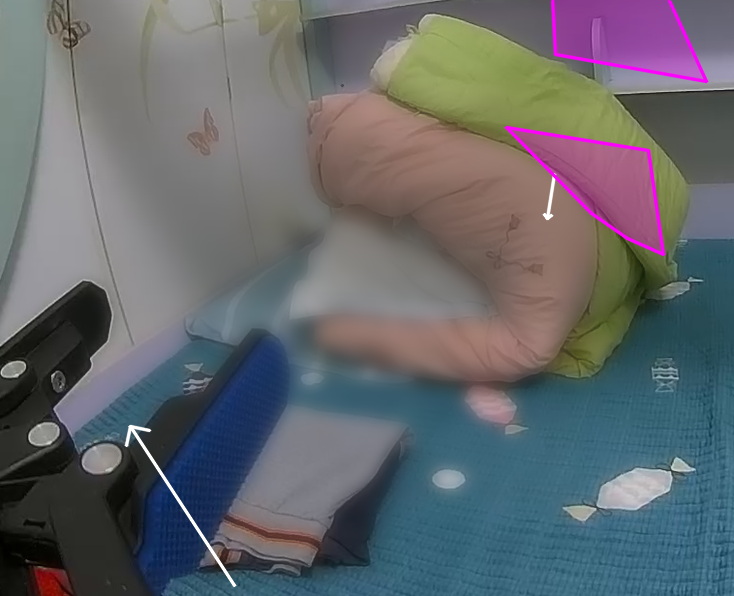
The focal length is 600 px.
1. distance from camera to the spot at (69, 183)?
I'd estimate 922 mm.
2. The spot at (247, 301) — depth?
That's 1185 mm.
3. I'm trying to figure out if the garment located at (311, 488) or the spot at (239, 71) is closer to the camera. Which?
The garment located at (311, 488) is nearer.
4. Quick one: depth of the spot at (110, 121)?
It's about 979 mm away.
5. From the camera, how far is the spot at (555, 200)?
About 842 mm from the camera.
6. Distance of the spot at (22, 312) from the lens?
862 mm from the camera.
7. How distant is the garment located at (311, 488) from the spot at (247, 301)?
Straight line: 545 mm.
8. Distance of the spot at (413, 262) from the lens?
Its depth is about 970 mm.
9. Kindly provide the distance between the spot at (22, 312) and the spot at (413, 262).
About 668 mm.
